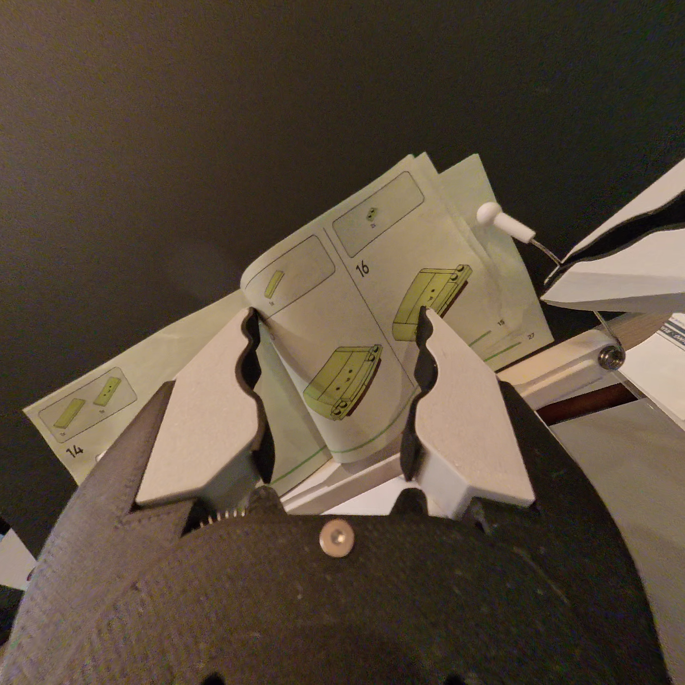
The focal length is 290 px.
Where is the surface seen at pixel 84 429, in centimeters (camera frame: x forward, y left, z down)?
(16.1, 14.4, 4.8)

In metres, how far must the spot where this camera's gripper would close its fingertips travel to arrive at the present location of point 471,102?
0.107

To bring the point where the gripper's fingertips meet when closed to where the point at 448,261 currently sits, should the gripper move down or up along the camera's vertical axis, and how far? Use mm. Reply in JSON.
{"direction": "up", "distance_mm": 23}

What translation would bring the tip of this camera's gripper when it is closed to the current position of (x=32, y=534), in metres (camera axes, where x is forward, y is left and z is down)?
(0.015, 0.181, 0.126)

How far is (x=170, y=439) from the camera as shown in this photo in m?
0.072

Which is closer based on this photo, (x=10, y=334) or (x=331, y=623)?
(x=331, y=623)

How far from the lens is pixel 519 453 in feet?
0.226

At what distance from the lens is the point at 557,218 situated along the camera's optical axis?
0.133 m

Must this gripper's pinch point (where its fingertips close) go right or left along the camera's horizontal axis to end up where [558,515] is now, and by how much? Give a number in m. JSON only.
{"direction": "right", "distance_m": 0.043}

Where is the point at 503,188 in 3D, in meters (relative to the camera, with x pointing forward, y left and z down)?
(0.130, -0.073, -0.069)

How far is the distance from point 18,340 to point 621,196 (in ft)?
1.012

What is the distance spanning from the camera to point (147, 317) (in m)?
0.147

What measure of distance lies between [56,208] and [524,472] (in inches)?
8.41

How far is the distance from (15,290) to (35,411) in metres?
0.066

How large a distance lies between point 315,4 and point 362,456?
196mm

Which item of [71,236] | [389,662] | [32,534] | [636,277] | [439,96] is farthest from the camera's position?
[32,534]

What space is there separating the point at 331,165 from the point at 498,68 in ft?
0.252

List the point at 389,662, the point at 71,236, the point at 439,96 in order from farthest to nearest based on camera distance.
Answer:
the point at 71,236 → the point at 439,96 → the point at 389,662

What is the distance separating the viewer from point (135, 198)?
0.135 m

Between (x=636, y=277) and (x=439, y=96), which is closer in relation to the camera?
(x=636, y=277)

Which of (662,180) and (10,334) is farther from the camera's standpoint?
(10,334)

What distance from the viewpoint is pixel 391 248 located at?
0.133m

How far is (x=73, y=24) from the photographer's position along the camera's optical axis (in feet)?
0.402

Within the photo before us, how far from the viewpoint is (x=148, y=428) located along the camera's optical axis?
7.5cm

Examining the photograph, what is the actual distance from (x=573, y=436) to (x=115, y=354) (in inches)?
13.34

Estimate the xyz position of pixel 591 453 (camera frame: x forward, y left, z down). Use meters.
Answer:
(0.232, -0.201, 0.090)

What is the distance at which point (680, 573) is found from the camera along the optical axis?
169mm
